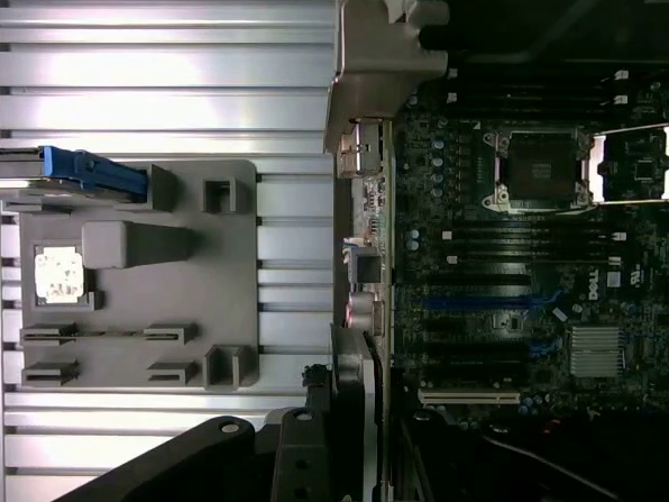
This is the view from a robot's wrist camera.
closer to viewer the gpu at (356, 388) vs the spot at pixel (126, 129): the gpu at (356, 388)
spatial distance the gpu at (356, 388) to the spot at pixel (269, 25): 14.7 inches
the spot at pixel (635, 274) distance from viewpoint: 15.3 inches
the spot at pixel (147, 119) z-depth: 16.0 inches
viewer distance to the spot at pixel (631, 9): 11.6 inches
